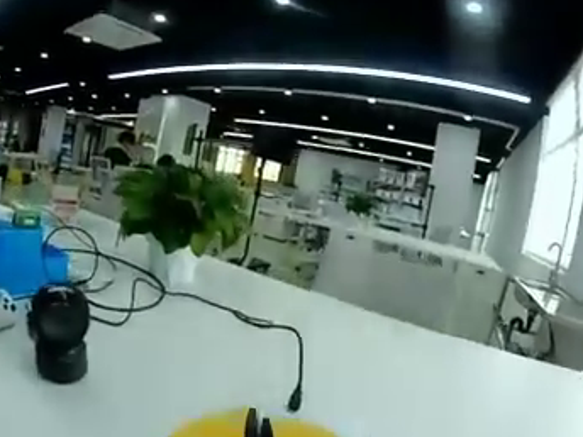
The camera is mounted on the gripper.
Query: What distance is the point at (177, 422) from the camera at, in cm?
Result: The depth is 38.7 cm.
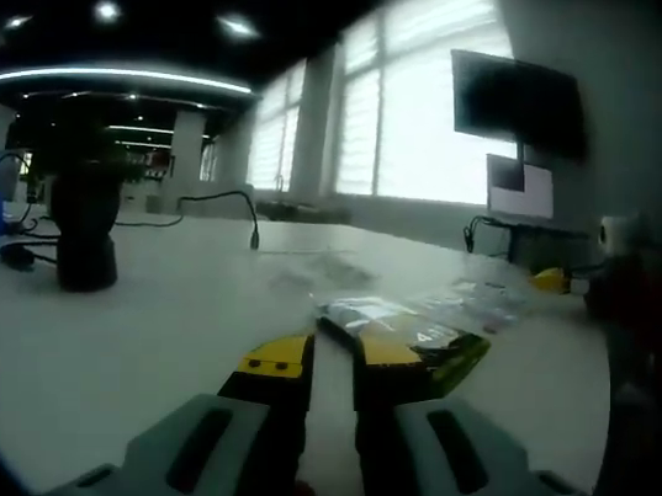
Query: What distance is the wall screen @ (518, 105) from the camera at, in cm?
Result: The depth is 68.4 cm.
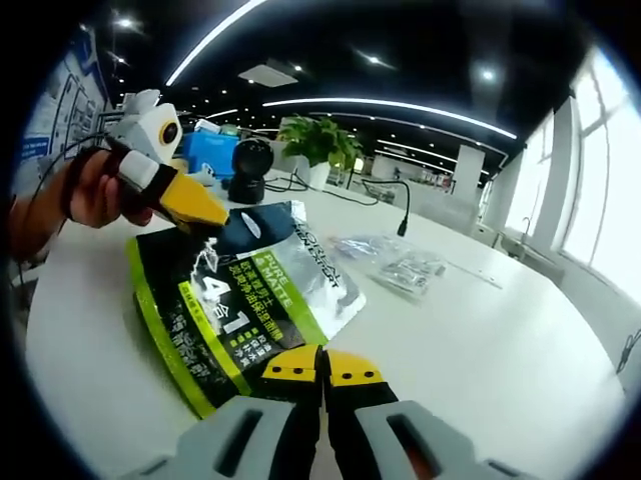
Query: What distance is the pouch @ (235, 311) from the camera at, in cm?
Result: The depth is 10.8 cm.
